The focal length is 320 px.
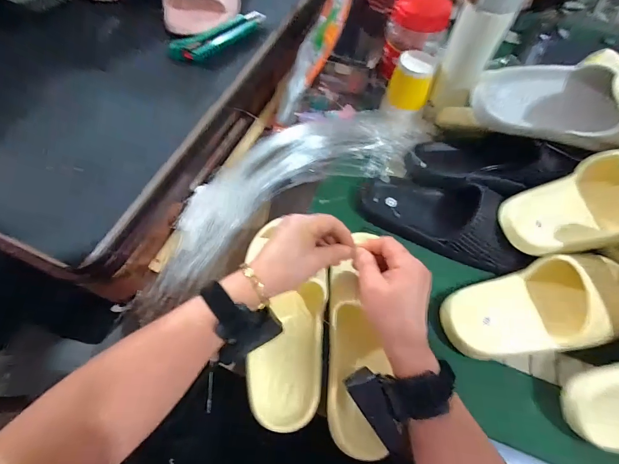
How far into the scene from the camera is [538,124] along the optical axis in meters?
0.428

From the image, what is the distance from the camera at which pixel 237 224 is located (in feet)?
1.484

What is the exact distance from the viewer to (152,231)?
0.408 m

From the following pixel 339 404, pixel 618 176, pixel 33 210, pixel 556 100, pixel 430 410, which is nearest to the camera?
pixel 430 410

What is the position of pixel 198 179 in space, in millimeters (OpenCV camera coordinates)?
(-154, -73, 449)

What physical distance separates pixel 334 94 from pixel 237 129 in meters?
0.191

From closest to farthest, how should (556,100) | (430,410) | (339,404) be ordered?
1. (430,410)
2. (339,404)
3. (556,100)

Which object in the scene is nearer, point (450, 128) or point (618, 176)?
point (618, 176)

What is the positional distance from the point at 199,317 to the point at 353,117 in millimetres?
400

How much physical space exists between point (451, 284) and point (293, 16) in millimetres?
492

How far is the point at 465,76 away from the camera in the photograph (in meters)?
0.479

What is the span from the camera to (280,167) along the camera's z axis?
49.7cm

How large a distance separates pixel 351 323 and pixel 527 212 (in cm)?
26.1

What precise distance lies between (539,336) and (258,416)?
0.347 metres

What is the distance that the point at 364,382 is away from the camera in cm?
31.8

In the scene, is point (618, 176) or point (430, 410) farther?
point (618, 176)

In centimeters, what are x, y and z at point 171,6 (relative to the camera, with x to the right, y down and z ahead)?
(-19.6, -32.1, 46.0)

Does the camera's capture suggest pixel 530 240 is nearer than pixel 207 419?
Yes

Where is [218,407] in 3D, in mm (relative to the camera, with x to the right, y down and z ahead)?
(-141, 272, 499)

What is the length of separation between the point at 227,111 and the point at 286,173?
0.120 metres

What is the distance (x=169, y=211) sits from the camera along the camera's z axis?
425 mm

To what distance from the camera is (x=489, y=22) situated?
43.3 centimetres

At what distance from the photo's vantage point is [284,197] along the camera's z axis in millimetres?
481
